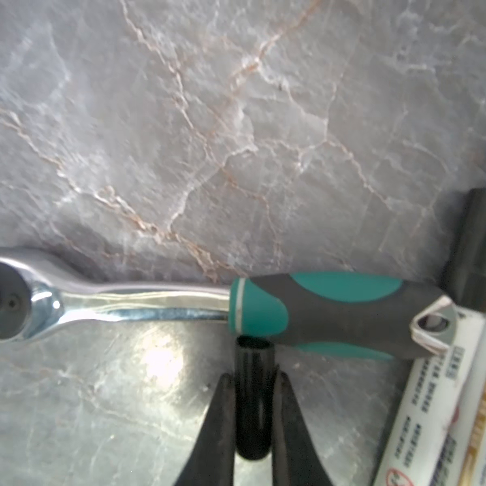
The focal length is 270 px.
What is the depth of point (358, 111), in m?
0.089
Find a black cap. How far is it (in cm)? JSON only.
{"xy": [252, 361], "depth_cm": 8.1}
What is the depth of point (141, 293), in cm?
8.7
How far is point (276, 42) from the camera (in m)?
0.087
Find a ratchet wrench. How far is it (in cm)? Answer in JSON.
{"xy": [320, 311], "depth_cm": 7.8}
